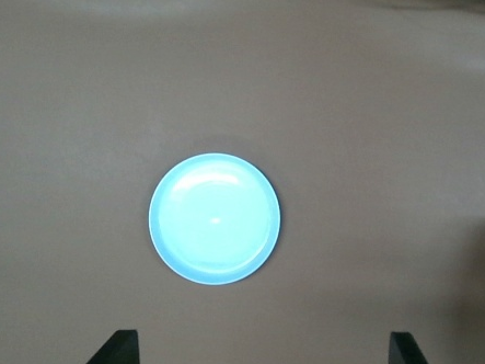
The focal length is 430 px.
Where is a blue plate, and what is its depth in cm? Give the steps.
Position in the image: (216, 219)
Opposite edges: (148, 219), (281, 219)
Apparent span = 281 - 148 = 133 px
Physical span ~ 18.9 cm
Depth = focal length * physical span / apparent span = 430 * 18.9 / 133 = 61.1 cm
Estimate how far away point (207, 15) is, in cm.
62.4
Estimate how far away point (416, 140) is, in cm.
62.8
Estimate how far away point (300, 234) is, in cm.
62.1
